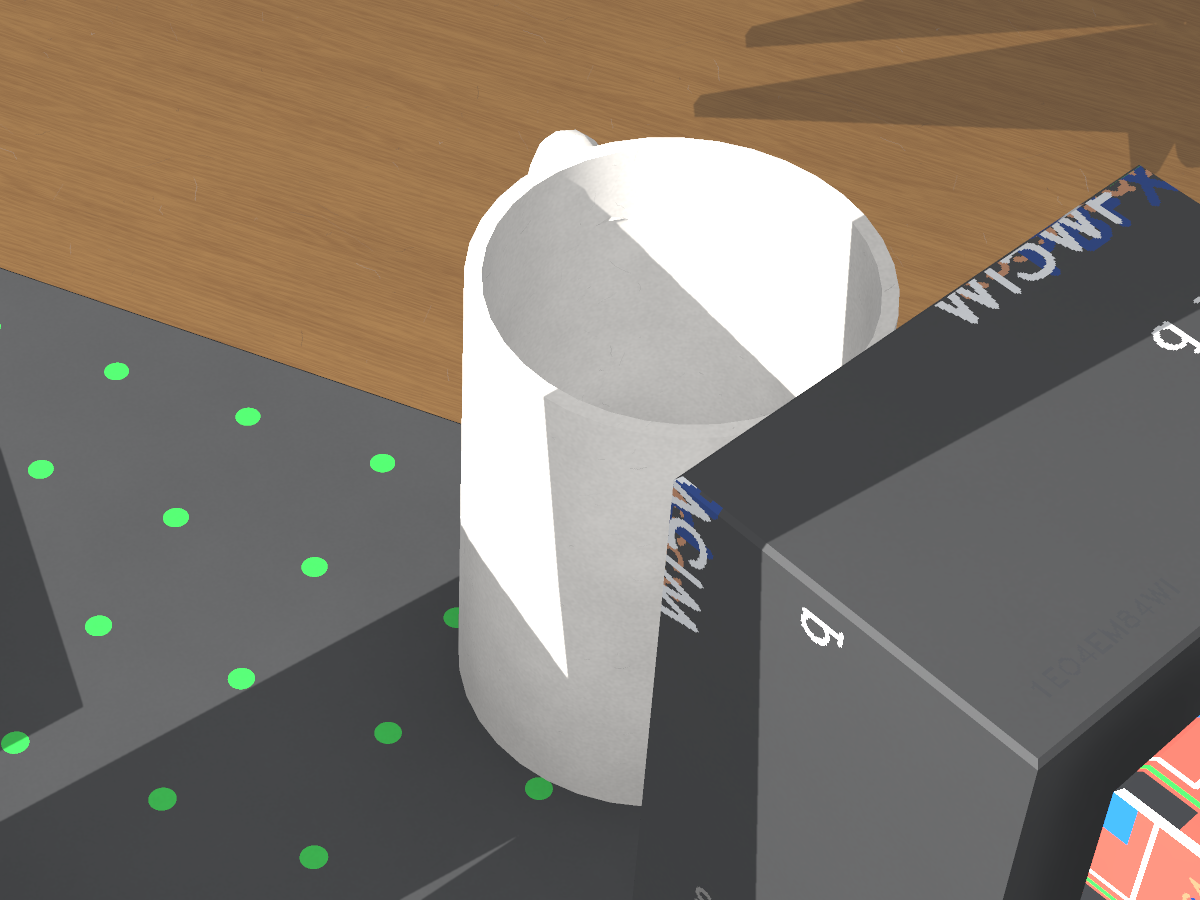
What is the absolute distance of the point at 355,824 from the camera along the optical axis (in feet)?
1.694

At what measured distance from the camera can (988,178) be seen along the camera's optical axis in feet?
5.729

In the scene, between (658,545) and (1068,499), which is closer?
(1068,499)

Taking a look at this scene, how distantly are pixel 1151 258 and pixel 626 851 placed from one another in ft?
0.577

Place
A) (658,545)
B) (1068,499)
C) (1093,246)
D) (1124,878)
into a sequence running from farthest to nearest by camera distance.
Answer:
(658,545) → (1093,246) → (1068,499) → (1124,878)

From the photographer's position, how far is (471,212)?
170.2 cm

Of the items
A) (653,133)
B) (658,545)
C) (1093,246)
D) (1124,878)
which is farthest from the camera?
(653,133)

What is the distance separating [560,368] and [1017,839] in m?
0.208

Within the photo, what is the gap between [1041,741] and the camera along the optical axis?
1.089ft

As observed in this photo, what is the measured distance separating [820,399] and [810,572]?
0.031 m

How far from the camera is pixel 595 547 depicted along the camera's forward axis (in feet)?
1.548

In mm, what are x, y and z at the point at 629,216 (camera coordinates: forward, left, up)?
(508, -5, 43)

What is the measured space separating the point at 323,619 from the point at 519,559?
0.076 m

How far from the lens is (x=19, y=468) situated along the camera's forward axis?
574 mm

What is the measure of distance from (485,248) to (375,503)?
10.8 centimetres

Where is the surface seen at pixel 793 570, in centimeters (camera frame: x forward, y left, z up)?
(34.9, -2.4, -1.5)

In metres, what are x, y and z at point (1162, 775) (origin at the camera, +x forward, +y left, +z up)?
(0.331, -0.067, -0.039)

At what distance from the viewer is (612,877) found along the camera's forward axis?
1.677ft

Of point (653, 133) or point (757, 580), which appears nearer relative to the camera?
point (757, 580)

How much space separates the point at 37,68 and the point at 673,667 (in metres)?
1.467

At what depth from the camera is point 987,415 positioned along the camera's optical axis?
0.369 meters

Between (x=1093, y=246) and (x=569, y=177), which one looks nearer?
(x=1093, y=246)

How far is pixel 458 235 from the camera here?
66.42 inches
